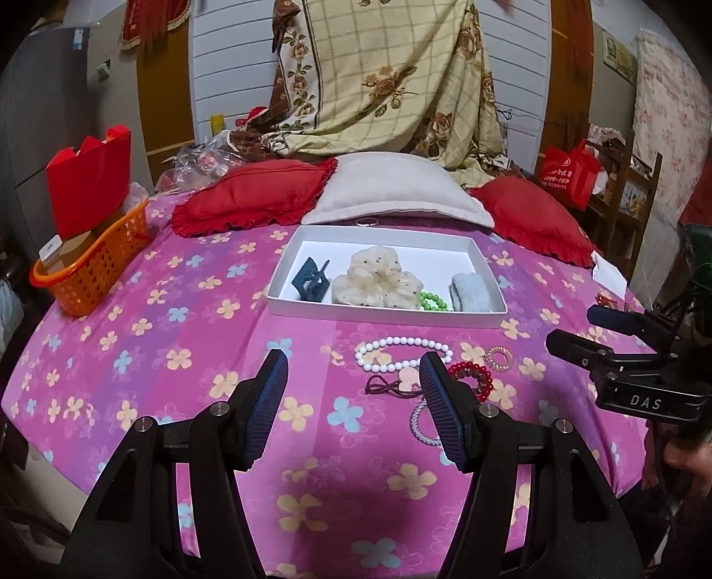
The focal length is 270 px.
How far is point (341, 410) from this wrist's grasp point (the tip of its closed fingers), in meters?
0.17

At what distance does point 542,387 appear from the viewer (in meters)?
0.28

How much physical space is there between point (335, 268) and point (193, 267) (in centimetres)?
27.7

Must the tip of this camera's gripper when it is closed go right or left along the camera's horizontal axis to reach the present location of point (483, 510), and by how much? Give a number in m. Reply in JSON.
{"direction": "right", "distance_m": 0.029}

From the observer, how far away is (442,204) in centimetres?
55.8

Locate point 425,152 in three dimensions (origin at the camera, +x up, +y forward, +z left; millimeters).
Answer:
(583, 1023, -308)

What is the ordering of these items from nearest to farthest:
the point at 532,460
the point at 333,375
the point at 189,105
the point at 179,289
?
the point at 532,460, the point at 333,375, the point at 179,289, the point at 189,105

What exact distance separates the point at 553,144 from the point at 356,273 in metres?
1.49

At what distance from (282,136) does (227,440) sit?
1.05m

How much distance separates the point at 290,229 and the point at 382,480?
0.50 meters

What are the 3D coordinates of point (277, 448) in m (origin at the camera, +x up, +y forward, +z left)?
(-0.157, 0.235, 0.075)

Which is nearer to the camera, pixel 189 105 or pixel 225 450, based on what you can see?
pixel 225 450

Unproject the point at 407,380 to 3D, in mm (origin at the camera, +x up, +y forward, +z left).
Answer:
(-100, 295, -62)

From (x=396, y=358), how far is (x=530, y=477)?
0.22 m

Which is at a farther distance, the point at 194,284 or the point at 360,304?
the point at 194,284

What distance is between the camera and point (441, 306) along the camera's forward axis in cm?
38.2

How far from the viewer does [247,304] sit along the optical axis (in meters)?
0.39

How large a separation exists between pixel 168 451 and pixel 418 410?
24.9 centimetres

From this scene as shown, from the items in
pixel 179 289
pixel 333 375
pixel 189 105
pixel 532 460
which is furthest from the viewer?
pixel 189 105

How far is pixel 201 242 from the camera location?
0.53 m

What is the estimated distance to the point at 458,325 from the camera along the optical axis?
0.36 meters

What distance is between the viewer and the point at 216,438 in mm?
63

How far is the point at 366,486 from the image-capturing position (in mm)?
210

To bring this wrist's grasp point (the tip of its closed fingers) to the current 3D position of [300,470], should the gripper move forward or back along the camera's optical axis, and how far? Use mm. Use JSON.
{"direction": "forward", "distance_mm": 88}

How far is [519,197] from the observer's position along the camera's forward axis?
1.964ft

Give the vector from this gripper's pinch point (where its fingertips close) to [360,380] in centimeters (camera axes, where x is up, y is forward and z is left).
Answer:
(-6.6, 17.2, -1.0)

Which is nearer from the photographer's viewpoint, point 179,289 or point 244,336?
point 244,336
